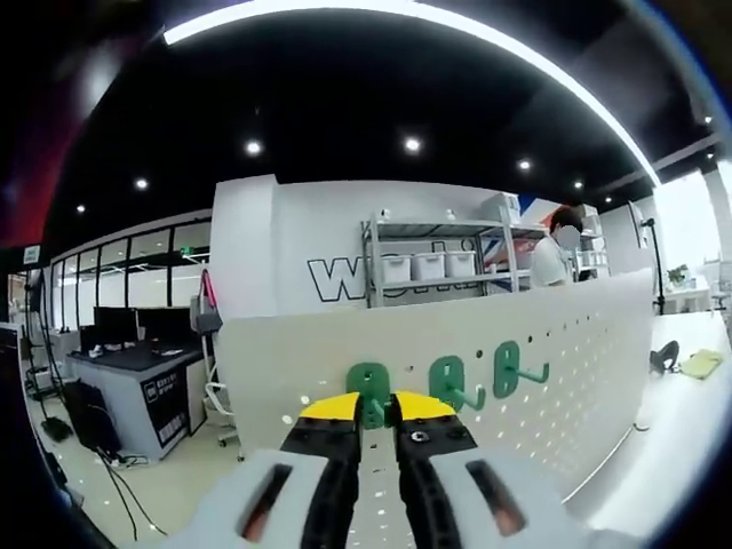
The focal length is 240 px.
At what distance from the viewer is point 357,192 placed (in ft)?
8.944

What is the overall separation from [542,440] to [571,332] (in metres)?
0.113

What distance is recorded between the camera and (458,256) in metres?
2.178

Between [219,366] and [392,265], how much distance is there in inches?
77.40

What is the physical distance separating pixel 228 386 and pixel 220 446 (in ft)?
7.031

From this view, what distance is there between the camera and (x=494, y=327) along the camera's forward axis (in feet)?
0.497

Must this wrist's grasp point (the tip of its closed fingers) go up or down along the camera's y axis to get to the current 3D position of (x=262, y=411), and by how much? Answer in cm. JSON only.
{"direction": "down", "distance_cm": 3.0}

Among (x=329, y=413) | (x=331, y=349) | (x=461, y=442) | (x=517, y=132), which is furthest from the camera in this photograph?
(x=517, y=132)

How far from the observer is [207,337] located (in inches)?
75.26

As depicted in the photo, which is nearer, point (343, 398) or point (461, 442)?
point (461, 442)

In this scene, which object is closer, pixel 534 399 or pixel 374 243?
pixel 534 399

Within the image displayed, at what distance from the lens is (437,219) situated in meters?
2.253

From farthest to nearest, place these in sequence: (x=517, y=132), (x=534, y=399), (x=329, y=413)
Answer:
(x=517, y=132)
(x=534, y=399)
(x=329, y=413)

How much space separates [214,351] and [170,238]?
206.7 centimetres

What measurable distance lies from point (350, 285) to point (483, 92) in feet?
8.343

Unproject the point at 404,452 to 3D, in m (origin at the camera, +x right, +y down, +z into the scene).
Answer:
(0.010, 0.052, 0.059)

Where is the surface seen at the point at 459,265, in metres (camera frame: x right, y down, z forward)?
(0.819, -0.132, 2.178)

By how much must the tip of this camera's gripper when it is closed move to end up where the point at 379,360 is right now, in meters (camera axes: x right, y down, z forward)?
(0.007, -0.003, 0.012)

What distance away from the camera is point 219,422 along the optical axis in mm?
1706

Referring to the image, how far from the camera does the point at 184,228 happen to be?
106.64 inches

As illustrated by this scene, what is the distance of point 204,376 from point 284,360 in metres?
2.426

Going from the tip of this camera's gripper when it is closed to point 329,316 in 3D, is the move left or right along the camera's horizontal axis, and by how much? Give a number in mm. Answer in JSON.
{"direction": "left", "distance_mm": 21}

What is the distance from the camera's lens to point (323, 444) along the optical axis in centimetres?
6.6

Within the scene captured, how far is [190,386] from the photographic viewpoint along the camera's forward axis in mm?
1521

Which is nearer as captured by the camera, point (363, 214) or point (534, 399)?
point (534, 399)

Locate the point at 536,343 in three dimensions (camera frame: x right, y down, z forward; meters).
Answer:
(0.133, 0.052, 0.158)

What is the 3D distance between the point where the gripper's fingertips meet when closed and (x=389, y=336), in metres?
0.025
